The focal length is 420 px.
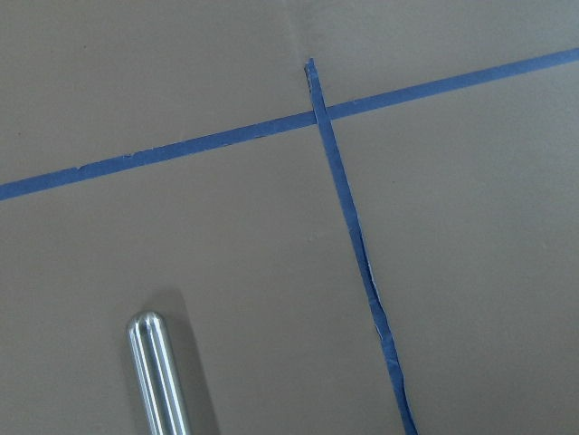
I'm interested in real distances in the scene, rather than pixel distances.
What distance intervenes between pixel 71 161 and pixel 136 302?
0.101 meters

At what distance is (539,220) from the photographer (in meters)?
0.320

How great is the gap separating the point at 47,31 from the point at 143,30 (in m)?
0.061

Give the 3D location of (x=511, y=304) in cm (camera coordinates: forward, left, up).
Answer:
(31.1, -16.4, -6.3)

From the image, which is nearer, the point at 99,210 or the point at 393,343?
the point at 99,210

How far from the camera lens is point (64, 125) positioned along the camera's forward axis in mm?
275

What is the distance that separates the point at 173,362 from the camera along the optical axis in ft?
0.879

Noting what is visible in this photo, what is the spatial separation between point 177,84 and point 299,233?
0.431 ft

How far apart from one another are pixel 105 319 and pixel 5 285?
0.212 ft

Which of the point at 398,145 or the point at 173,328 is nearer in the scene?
the point at 173,328

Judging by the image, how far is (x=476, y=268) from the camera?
0.309m

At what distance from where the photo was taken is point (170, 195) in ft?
0.924

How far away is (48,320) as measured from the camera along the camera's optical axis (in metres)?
0.266

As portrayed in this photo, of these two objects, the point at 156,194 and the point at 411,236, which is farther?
the point at 411,236

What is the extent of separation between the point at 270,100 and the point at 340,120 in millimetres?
52

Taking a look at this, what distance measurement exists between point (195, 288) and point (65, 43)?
0.184 metres

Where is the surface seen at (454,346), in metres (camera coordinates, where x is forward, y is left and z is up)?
(0.302, -0.118, -0.091)

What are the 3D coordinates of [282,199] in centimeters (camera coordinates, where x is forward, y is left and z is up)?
(29.2, 0.5, 1.4)

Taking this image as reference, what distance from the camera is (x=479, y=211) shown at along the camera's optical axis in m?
0.312

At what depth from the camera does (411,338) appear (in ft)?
0.976

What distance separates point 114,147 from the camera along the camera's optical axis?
0.278m
